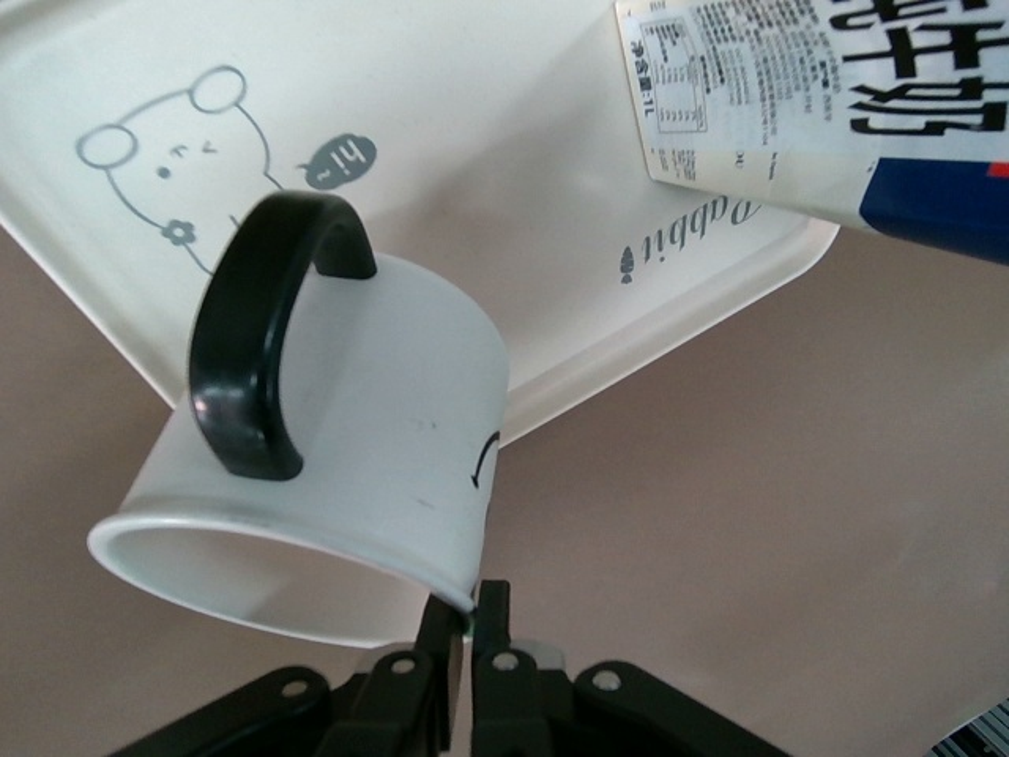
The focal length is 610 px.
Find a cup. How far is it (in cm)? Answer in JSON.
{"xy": [309, 495], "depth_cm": 11.8}
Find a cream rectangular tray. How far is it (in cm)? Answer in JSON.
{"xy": [470, 122], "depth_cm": 23.1}
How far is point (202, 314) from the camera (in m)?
0.099
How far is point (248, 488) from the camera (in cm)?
11.7
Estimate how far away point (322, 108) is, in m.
0.214
